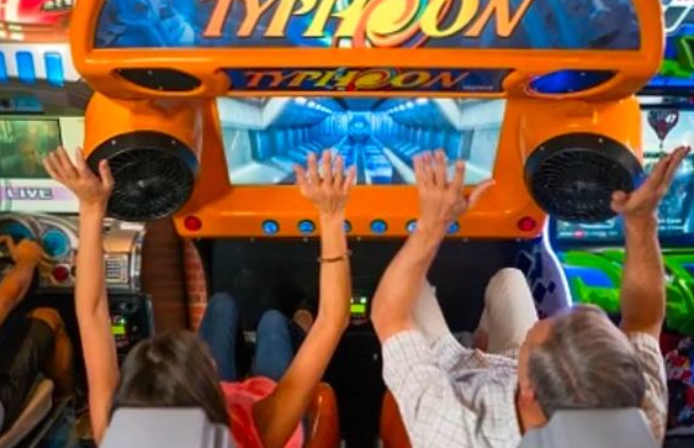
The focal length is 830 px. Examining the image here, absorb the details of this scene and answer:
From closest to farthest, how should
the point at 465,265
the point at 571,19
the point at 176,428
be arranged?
the point at 176,428
the point at 571,19
the point at 465,265

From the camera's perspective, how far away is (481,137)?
2607 millimetres

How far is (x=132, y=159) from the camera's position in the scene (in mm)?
2179

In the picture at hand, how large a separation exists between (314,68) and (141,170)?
2.28 feet

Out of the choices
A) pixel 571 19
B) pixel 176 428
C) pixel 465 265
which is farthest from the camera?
pixel 465 265

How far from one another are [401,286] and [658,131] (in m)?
1.80

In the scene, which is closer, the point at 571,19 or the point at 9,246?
the point at 571,19

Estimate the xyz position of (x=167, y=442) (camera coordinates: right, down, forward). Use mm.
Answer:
(-289, 351, 1329)

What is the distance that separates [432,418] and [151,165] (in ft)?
3.43

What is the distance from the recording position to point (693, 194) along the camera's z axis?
3272 millimetres

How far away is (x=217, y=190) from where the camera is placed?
2.65 m

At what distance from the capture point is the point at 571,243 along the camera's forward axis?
3363 mm

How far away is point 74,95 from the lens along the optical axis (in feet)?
10.1

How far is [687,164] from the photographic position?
10.6 feet

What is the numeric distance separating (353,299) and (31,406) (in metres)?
1.30

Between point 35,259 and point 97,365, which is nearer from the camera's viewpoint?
point 97,365

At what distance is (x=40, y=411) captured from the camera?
10.5 ft

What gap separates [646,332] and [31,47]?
7.50ft

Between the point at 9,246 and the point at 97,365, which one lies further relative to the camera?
the point at 9,246

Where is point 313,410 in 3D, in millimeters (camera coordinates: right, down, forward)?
(-88, 490, 2176)

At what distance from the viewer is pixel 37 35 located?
2.99 metres

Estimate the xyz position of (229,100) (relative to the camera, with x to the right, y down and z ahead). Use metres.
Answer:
(-0.36, -0.38, 2.57)

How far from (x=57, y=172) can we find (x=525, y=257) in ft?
5.35
